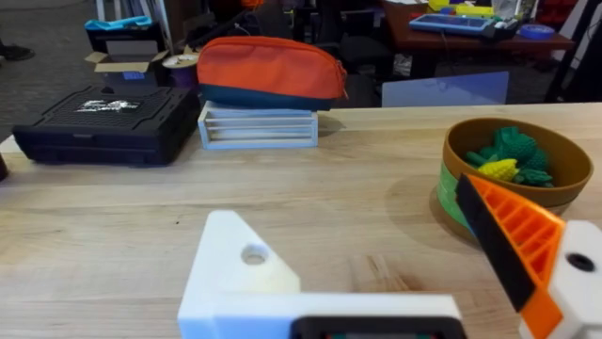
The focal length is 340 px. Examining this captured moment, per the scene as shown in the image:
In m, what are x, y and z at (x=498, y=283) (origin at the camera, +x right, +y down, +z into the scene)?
(0.198, 0.110, 0.340)

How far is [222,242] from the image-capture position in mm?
113

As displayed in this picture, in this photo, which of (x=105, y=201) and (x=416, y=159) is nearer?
(x=105, y=201)

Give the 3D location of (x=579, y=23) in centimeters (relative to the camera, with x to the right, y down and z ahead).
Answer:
(172.1, -91.4, 209.4)

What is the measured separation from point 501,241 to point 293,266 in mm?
255

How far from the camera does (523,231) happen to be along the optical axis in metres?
0.128

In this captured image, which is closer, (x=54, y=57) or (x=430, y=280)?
(x=430, y=280)

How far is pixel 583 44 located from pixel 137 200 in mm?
2804

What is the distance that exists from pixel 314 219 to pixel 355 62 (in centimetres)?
189.6

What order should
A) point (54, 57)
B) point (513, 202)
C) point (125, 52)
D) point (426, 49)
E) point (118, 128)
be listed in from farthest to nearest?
point (54, 57)
point (125, 52)
point (426, 49)
point (118, 128)
point (513, 202)

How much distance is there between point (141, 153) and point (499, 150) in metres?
0.470

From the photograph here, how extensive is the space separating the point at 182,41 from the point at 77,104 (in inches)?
104.85

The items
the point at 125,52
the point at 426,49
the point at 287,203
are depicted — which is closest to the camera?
the point at 287,203

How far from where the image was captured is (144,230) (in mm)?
408

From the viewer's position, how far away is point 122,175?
495mm

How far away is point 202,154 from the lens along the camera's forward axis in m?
0.535

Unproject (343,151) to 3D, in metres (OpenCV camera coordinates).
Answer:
(0.072, -0.034, 0.540)

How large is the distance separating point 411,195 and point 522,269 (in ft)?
1.122

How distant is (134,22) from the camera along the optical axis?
268.2cm

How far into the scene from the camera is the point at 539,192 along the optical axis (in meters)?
0.306

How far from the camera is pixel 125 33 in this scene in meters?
2.597

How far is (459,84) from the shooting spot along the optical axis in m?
1.490

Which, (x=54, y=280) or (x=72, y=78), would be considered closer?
(x=54, y=280)
